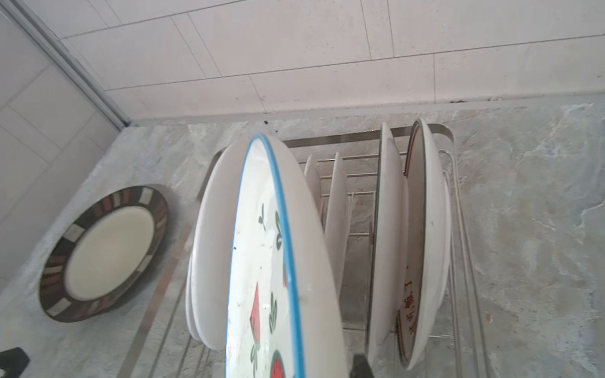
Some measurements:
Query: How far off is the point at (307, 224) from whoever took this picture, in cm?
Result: 8.9 centimetres.
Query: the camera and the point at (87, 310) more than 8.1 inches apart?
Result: Yep.
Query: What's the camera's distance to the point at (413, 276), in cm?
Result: 23.6 centimetres.
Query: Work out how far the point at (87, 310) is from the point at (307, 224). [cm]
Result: 53.1 centimetres.
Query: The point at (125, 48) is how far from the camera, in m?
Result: 0.682 metres.
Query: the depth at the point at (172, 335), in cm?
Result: 45.4 centimetres.
